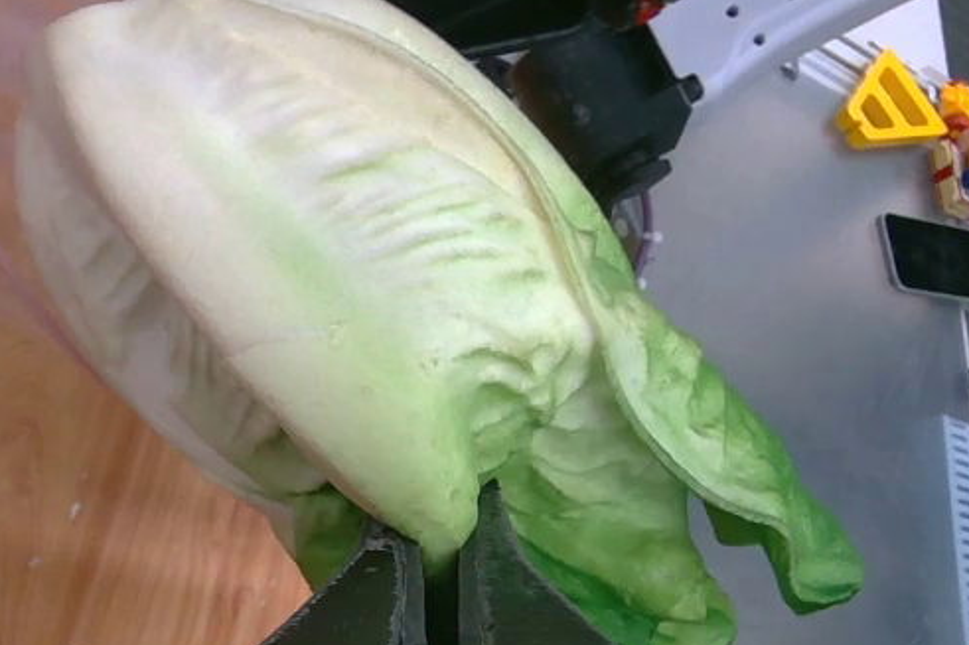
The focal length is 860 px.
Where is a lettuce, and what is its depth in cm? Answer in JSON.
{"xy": [350, 271], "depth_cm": 11.2}
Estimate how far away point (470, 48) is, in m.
0.19
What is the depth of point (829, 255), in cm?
68.2
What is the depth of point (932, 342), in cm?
71.6
